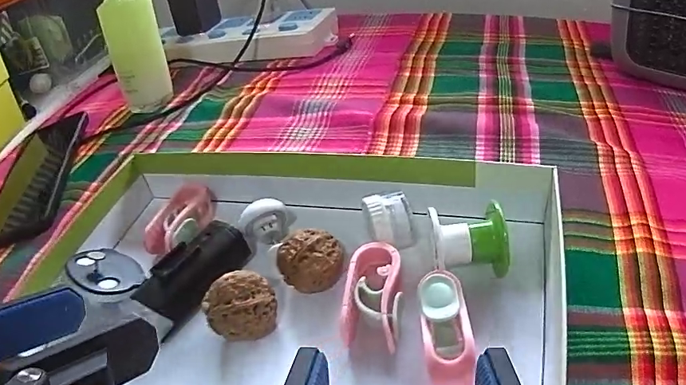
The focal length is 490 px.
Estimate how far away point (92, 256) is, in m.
0.226
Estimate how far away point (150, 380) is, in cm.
19.1
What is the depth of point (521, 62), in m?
0.392
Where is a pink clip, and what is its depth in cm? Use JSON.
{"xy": [371, 293], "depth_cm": 20.1}
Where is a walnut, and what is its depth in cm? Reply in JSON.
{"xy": [238, 304], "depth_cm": 18.8}
